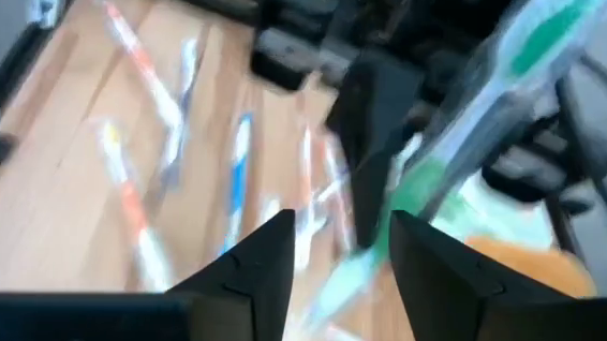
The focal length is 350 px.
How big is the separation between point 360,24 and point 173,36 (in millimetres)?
254

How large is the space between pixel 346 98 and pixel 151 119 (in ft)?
0.842

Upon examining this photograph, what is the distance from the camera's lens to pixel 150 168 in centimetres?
33.1

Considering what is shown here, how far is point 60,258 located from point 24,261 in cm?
2.3

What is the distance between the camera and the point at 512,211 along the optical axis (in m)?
0.459

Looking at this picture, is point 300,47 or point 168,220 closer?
point 300,47

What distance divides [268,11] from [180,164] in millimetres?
221

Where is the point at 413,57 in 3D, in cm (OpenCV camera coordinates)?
(5.3, -5.4, 16.5)

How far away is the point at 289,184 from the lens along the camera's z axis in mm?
383

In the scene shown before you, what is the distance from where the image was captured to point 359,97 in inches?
6.22

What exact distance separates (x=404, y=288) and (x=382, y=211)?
47 mm

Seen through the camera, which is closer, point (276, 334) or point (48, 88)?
point (276, 334)

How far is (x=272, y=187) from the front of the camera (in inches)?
14.73

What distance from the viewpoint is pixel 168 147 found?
1.137 feet

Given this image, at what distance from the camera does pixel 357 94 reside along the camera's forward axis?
0.521 ft

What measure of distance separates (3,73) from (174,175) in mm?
174

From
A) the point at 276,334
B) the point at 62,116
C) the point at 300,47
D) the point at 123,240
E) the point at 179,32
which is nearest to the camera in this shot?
the point at 276,334

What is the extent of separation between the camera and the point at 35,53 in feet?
1.097

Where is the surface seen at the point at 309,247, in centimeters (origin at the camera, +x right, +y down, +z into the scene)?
(0.6, 7.4, 33.6)

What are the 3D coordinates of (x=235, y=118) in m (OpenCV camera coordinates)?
(-0.077, -0.059, 0.394)

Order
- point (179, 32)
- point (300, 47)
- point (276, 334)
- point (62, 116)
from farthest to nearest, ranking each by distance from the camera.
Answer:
point (179, 32) → point (62, 116) → point (300, 47) → point (276, 334)

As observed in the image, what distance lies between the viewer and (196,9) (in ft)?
1.455
